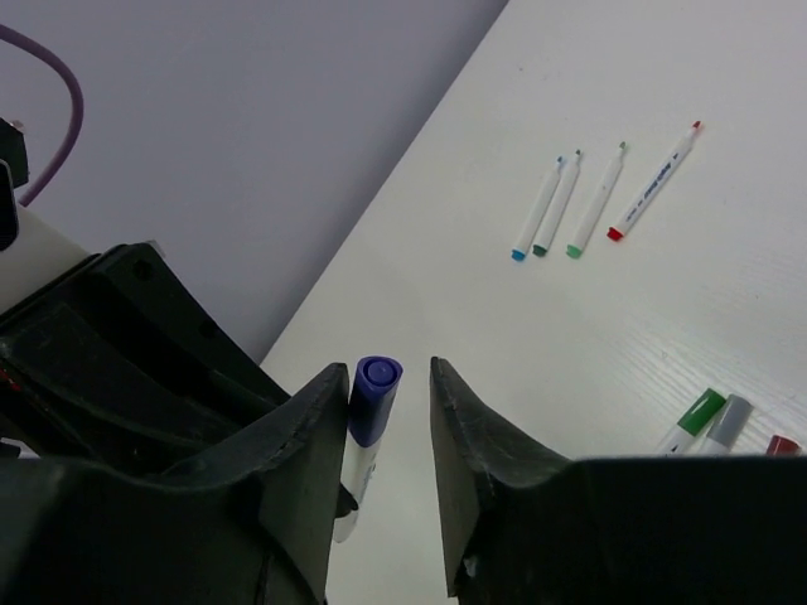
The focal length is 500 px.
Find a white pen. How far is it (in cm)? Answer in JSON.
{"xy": [559, 202], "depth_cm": 46.4}
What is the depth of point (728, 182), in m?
0.354
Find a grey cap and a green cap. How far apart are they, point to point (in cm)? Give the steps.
Grey cap: pixel (726, 427), depth ≈ 28.9 cm
Green cap: pixel (710, 402), depth ≈ 30.2 cm
Gap across the image ≈ 1.2 cm
Depth gap = 30.2 - 28.9 = 1.3 cm
Total distance = √(gap across the image² + depth gap²) = √(1.2² + 1.3²) = 1.8 cm
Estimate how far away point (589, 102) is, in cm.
49.0
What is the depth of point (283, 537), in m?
0.067
